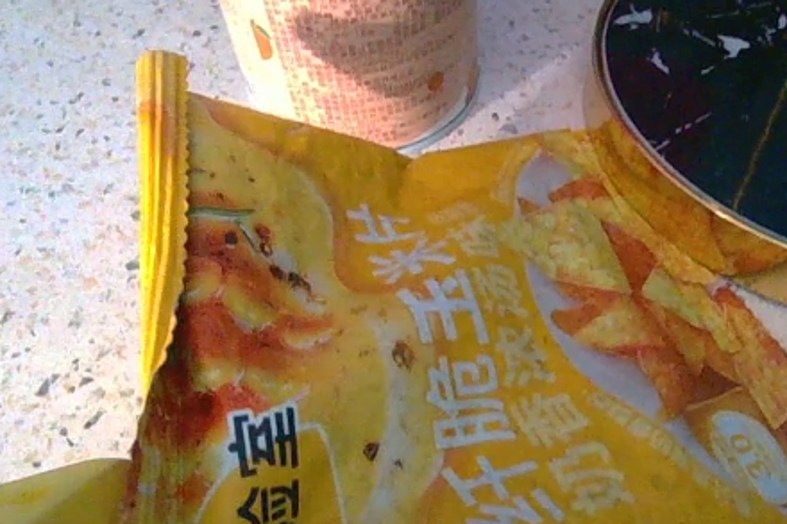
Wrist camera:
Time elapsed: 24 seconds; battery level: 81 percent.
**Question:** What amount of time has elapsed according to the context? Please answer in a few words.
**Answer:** 24 seconds

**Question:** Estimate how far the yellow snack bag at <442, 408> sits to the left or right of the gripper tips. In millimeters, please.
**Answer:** 8 millimeters to the left.

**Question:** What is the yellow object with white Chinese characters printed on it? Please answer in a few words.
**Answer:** A bag of corn chips

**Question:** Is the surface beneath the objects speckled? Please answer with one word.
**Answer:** Yes

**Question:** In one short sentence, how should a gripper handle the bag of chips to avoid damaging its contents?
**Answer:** Grip the bag gently by its sealed edge so that the contents are not crushed.

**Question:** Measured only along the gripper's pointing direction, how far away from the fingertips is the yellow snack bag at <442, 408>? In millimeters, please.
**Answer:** 33 millimeters more.

